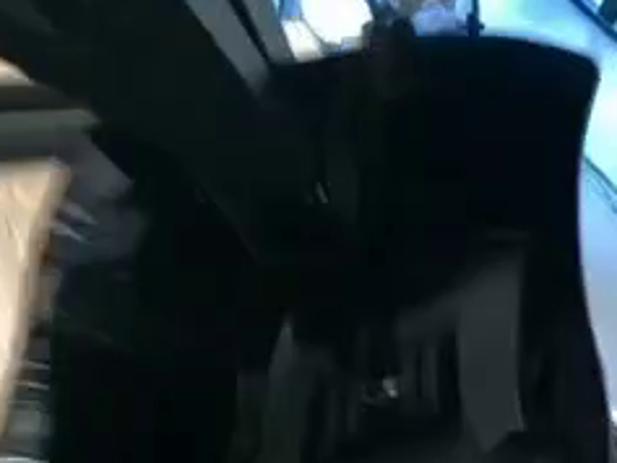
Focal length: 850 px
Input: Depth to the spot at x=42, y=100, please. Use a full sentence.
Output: From the viewpoint of this photo, the spot at x=42, y=100 is 0.652m away.
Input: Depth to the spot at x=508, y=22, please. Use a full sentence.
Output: From the viewpoint of this photo, the spot at x=508, y=22 is 3.207m away.
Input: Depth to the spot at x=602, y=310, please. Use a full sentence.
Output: From the viewpoint of this photo, the spot at x=602, y=310 is 1.937m away.
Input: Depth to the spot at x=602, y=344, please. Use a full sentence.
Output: From the viewpoint of this photo, the spot at x=602, y=344 is 1.831m away.
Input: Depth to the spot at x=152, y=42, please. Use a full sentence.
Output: From the viewpoint of this photo, the spot at x=152, y=42 is 0.137m away.
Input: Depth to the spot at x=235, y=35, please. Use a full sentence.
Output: From the viewpoint of this photo, the spot at x=235, y=35 is 0.139m away.
